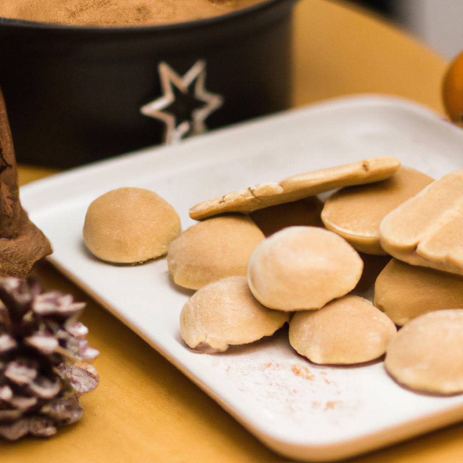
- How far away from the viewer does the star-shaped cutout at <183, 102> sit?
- 52 centimeters.
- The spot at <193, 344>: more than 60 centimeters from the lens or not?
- No.
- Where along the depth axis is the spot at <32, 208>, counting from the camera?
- 48 centimeters.
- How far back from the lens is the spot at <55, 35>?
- 48 centimeters.
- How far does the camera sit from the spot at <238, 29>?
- 50 centimeters.
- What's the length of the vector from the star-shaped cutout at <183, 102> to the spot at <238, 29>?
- 5 centimeters.
